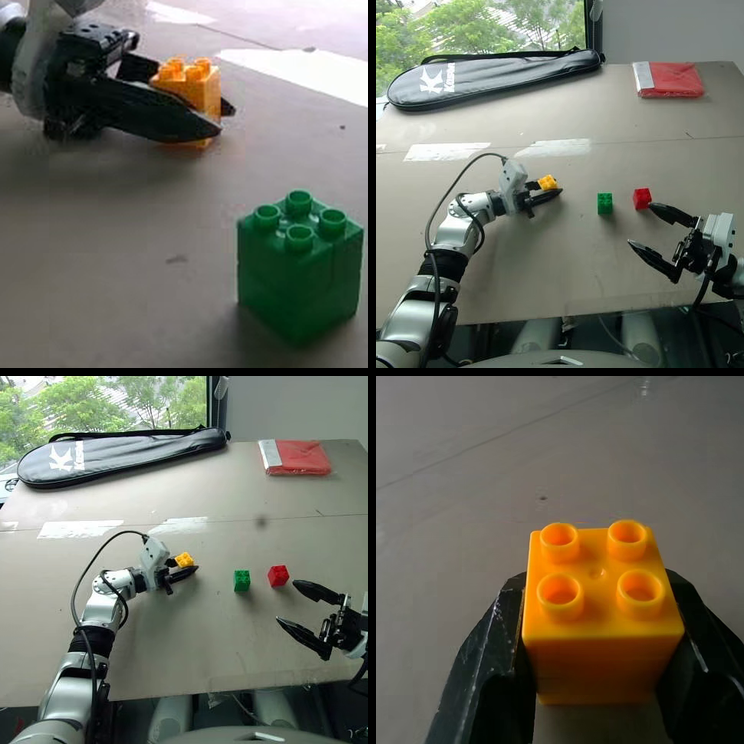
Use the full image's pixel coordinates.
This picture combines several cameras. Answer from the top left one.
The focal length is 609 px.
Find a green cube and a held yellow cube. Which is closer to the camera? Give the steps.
Green cube: at (301, 265), depth: about 19.3 cm
Held yellow cube: at (189, 89), depth: about 33.1 cm
Compare the depths: 19.3 < 33.1
Closer to the camera: green cube
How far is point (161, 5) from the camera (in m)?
0.59
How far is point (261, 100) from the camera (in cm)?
38.3
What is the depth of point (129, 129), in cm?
33.1
